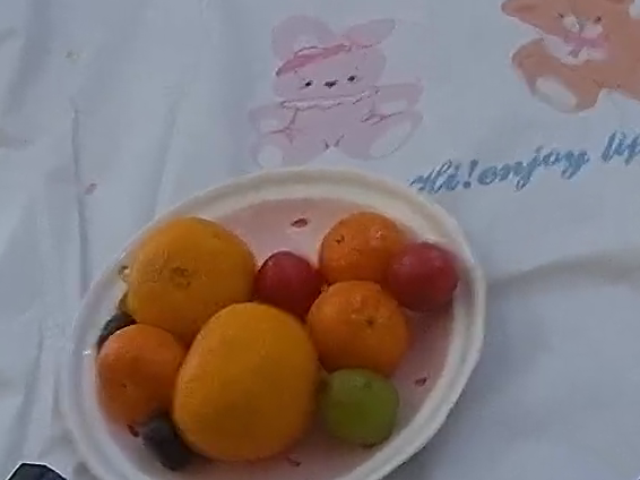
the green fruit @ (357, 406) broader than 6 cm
No
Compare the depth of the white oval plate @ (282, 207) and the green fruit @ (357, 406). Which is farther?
The white oval plate
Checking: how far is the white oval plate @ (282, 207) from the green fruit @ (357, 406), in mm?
143 mm
